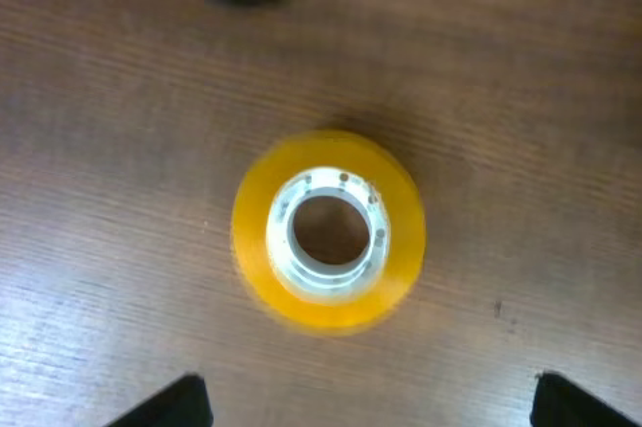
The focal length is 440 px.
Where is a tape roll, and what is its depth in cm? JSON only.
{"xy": [327, 297], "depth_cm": 12.6}
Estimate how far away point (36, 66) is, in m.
0.13
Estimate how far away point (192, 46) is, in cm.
13.0
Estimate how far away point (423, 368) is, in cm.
15.2
